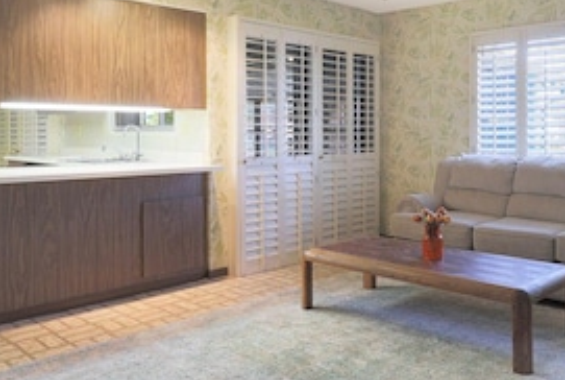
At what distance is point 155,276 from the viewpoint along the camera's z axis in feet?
14.7

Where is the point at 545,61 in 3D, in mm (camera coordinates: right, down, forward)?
(2270, -1119, 4952)

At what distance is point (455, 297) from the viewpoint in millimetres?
4220

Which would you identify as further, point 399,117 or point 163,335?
point 399,117

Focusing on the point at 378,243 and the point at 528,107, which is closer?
the point at 378,243

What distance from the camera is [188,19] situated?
183 inches

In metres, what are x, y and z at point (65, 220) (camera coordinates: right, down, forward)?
(-1.42, 0.18, 3.94)

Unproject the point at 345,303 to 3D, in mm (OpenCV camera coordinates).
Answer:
(429, 753, 4085)

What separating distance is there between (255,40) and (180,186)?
1417 mm

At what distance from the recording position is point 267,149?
5.10 metres

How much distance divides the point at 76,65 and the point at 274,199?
6.57ft

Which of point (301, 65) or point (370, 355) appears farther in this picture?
point (301, 65)

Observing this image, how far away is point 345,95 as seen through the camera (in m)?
5.79

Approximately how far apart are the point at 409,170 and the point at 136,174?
118 inches

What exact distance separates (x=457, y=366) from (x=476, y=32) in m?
3.45

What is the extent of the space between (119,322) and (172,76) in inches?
74.5

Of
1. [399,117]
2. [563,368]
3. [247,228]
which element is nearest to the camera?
[563,368]

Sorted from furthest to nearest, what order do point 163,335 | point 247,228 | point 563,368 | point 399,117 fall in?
point 399,117, point 247,228, point 163,335, point 563,368

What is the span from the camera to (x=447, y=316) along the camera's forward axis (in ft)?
12.5

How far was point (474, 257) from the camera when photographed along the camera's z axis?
3666 millimetres

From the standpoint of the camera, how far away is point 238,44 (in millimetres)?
4811

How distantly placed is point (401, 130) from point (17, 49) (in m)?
3.78

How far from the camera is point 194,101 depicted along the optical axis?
4.75 metres
